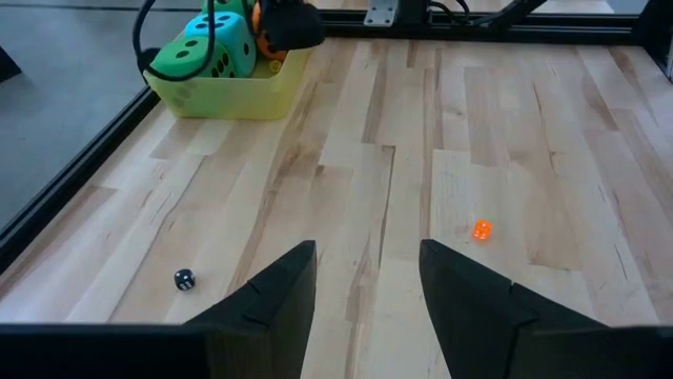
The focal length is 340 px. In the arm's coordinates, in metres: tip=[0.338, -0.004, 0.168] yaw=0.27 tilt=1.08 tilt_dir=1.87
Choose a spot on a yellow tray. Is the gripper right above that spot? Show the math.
Yellow tray: at (256, 98)
Spot straight below the gripper: below the image
Error right in the image ≈ -0.125 m
Error up in the image ≈ 0.321 m
Image right, in the arm's axes = (cos(yaw), sin(yaw)) = (cos(0.27), sin(0.27)) = (0.964, 0.267)
Image up, in the arm's axes = (-sin(yaw), cos(yaw)) = (-0.267, 0.964)
Move = error right * image right + error up * image up = -0.125 * (0.964, 0.267) + 0.321 * (-0.267, 0.964) = (-0.206, 0.276) m
New position = tip + move = (0.338, -0.004) + (-0.206, 0.276) = (0.132, 0.272) m
Distance to move = sqrt((-0.206)^2 + 0.276^2) = 0.344 m
Lined up (within 0.02 m)? 0.344 >= 0.02, so no
